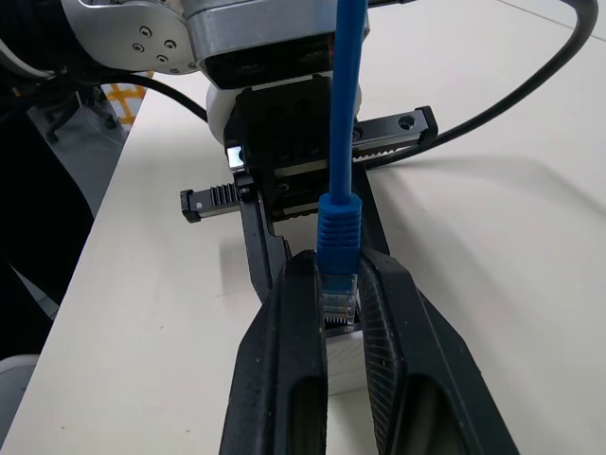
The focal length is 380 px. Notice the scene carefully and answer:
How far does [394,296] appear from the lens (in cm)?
7.1

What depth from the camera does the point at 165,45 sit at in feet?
0.574

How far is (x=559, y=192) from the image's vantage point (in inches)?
8.11

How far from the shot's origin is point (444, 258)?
0.187m

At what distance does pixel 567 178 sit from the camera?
212 mm

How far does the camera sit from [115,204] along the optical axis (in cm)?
25.8

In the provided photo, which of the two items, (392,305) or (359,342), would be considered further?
(359,342)

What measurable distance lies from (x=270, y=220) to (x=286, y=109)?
4.2cm

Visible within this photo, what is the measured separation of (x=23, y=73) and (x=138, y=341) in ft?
0.493

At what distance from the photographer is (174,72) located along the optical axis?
0.197 meters

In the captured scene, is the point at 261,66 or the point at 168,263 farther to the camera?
the point at 168,263

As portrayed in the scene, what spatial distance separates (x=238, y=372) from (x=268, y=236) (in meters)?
0.073

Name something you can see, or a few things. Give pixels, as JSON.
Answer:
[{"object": "blue cable", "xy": [342, 124]}]

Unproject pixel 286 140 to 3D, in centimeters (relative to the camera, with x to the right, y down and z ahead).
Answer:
(-0.4, -3.0, 13.2)

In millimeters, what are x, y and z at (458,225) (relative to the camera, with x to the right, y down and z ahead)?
(86, -1, 201)

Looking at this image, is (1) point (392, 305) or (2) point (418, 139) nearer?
(1) point (392, 305)

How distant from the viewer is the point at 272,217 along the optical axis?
15.4cm
